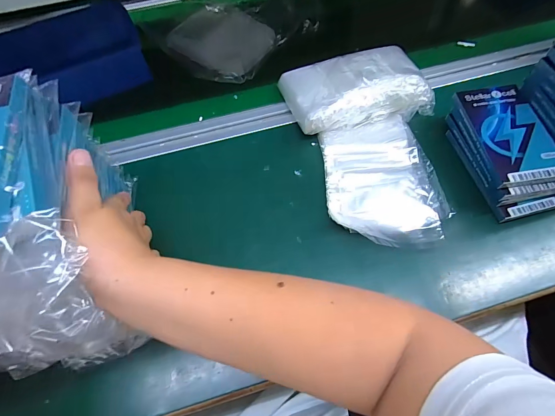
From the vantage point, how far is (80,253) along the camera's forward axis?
0.208 metres

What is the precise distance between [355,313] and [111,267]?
0.161 m

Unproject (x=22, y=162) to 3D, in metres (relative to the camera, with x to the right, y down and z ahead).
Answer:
(-0.166, -0.030, 0.217)

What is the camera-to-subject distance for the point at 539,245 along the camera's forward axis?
13.21 inches

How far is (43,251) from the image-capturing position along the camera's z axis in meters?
0.203

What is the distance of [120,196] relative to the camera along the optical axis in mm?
314

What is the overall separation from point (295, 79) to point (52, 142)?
289mm

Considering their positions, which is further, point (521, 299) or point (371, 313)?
point (521, 299)

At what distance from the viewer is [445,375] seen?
0.536 ft

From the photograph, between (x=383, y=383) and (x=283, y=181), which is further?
(x=283, y=181)

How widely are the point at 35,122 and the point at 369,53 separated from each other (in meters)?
0.405

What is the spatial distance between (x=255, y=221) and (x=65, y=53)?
1.416 feet

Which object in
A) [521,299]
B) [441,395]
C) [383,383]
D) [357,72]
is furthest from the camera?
[357,72]

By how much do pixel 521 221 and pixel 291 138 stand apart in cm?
29.4

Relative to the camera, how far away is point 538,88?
0.340 metres

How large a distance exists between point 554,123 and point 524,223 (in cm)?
11.3

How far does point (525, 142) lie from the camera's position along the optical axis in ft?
1.087

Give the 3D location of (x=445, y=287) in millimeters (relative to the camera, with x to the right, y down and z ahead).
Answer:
(173, 82, 313)

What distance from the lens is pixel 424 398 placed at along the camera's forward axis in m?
0.161

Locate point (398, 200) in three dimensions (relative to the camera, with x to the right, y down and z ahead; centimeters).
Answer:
(14.3, -0.9, 36.2)

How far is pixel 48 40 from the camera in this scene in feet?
1.641

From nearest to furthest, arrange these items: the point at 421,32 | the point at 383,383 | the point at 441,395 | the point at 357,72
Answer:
the point at 441,395 < the point at 383,383 < the point at 357,72 < the point at 421,32

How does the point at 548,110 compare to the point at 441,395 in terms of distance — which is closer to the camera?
the point at 441,395
